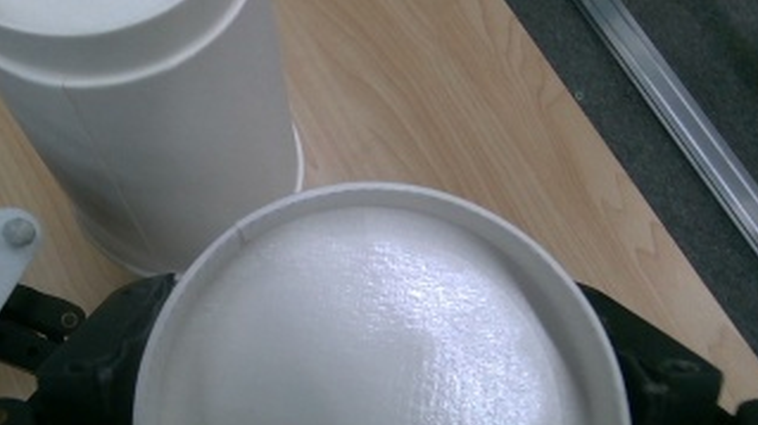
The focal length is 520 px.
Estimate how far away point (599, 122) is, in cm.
116.0
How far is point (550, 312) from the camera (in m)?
0.078
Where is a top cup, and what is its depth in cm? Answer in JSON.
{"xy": [381, 381], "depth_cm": 7.6}
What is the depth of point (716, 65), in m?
1.201
